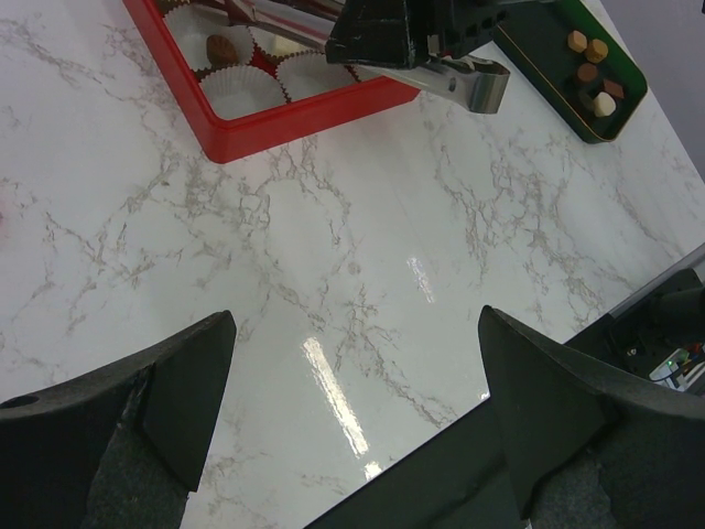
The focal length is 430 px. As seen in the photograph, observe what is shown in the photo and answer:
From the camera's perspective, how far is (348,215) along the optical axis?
1.355 feet

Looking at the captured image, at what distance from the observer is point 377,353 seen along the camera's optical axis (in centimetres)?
38.8

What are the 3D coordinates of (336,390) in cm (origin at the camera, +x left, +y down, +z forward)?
(1.9, 10.6, 36.6)

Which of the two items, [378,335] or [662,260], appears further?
[662,260]

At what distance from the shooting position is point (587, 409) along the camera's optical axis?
7.8cm

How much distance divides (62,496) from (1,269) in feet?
1.03

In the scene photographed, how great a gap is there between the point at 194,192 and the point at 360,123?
183 mm

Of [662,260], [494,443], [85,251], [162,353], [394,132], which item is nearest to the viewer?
[162,353]

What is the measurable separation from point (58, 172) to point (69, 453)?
340 mm

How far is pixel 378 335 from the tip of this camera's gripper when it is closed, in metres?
0.25

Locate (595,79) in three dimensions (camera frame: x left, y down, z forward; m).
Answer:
(-0.328, -0.258, 0.592)

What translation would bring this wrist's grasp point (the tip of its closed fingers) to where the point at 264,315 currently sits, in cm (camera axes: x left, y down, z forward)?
(7.6, 2.3, 21.1)

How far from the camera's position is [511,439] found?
0.386ft

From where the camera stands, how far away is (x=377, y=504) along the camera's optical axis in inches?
13.84

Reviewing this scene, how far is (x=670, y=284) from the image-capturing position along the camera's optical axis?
543mm

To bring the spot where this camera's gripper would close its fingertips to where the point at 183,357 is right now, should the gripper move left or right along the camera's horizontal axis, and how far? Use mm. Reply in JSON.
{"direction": "left", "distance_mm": 42}

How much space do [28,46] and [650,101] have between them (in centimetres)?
78.2

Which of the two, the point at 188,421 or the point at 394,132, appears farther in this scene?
the point at 394,132

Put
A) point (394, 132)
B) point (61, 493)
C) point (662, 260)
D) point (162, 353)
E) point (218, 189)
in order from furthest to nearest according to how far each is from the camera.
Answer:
point (662, 260) > point (394, 132) > point (218, 189) > point (162, 353) > point (61, 493)

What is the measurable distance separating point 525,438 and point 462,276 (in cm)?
34.3

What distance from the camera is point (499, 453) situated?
0.40 m

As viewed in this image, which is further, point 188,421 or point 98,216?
point 98,216

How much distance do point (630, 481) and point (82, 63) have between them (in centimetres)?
45.0

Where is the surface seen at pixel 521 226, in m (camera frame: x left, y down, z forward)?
(-0.186, -0.045, 0.490)

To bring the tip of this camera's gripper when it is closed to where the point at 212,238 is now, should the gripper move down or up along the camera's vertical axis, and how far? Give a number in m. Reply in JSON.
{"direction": "up", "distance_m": 0.042}

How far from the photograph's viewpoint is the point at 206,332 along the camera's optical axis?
0.12m

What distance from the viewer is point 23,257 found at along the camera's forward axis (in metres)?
0.31
